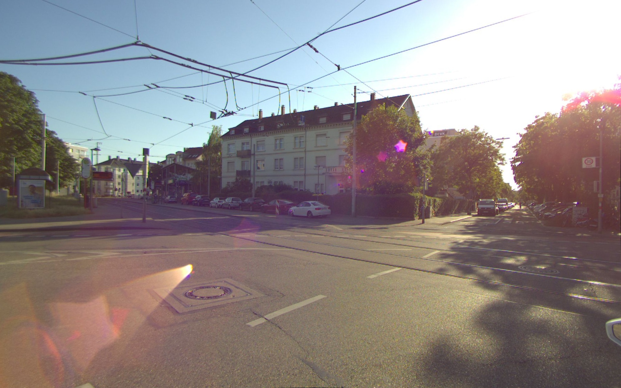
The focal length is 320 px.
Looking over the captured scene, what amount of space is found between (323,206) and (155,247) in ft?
60.2

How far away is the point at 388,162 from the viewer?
35.4m

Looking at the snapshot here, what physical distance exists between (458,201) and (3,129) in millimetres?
52174

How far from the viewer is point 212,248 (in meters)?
8.94

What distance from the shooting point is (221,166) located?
213 ft

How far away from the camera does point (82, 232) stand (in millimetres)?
12090

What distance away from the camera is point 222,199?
1685 inches

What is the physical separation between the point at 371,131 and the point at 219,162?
47.6 meters

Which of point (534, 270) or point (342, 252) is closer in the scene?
point (534, 270)

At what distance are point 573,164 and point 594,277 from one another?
20.1 meters

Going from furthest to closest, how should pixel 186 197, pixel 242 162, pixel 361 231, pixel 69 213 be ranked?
1. pixel 242 162
2. pixel 186 197
3. pixel 69 213
4. pixel 361 231

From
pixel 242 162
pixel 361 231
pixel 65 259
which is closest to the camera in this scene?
pixel 65 259

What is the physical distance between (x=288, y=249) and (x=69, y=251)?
5.62 metres

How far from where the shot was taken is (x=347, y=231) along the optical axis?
48.0 ft

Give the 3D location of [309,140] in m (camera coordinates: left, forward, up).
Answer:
(0.62, 53.35, 8.93)

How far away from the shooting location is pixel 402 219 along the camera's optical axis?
941 inches

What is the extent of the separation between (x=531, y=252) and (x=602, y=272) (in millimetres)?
2869

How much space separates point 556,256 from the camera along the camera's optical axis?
8.93 metres

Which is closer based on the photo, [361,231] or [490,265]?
[490,265]

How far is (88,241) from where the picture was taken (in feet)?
31.7

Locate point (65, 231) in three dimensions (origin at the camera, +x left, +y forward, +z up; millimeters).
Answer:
(9899, 12718, -1348)

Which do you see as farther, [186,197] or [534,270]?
[186,197]

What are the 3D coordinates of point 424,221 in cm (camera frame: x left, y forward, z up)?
(-799, 2285, -176)
